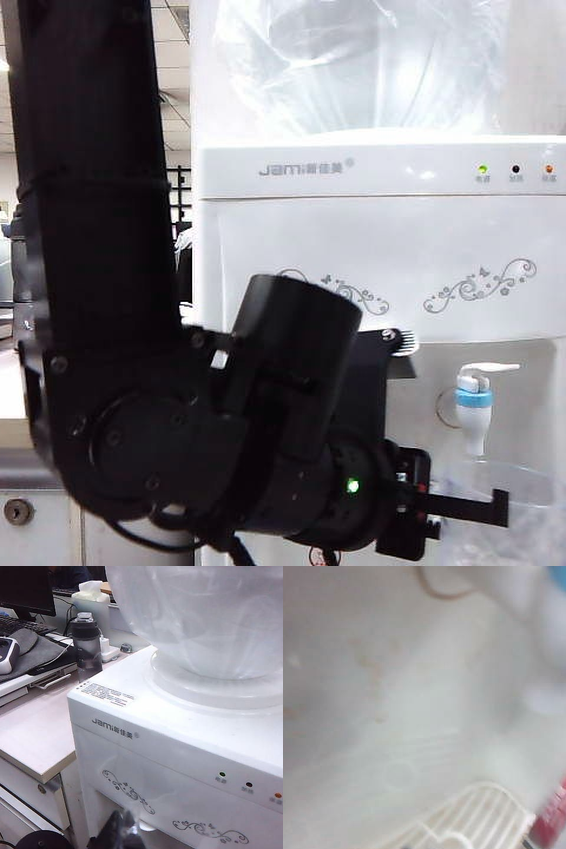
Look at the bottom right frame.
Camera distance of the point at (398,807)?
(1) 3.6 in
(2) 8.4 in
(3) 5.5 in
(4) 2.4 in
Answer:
(2) 8.4 in
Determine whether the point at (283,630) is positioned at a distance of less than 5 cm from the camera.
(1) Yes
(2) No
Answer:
(2) No
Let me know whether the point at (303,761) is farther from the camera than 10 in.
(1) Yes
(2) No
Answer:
(2) No
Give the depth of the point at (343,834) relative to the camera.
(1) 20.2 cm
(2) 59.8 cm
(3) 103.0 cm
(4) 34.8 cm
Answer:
(1) 20.2 cm
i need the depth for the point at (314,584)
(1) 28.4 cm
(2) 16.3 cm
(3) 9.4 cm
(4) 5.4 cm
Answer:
(3) 9.4 cm
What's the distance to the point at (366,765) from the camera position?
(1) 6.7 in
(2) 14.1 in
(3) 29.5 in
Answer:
(1) 6.7 in
